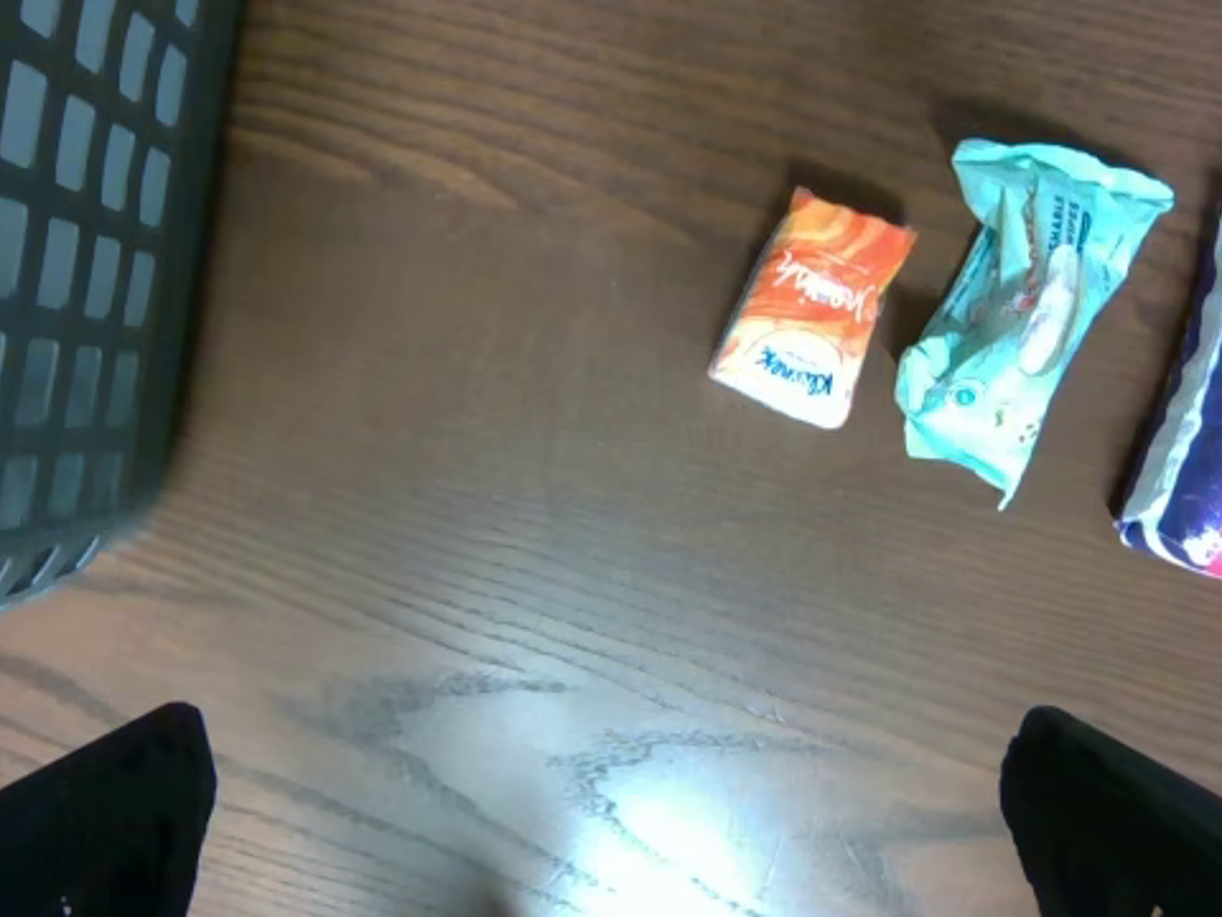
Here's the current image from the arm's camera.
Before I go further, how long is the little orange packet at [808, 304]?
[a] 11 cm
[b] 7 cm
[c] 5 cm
b
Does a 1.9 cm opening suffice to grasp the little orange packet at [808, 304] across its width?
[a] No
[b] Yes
a
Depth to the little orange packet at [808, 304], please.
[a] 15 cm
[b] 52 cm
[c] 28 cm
c
